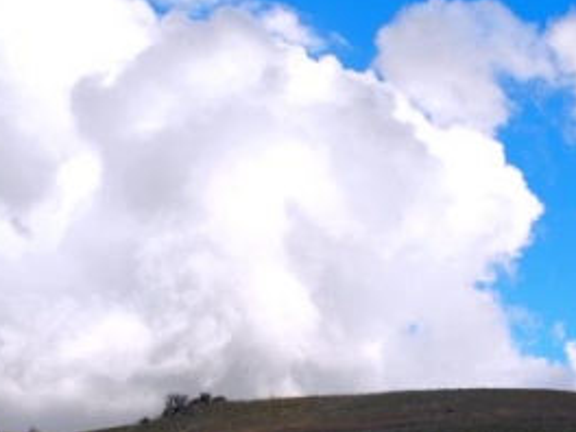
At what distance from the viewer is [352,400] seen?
6082cm

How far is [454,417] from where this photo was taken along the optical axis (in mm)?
51724

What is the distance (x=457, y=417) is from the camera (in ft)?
170

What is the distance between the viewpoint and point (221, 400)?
6254cm

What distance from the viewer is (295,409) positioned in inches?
2317

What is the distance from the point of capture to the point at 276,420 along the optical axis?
5481 cm

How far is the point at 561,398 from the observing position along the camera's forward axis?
198 feet
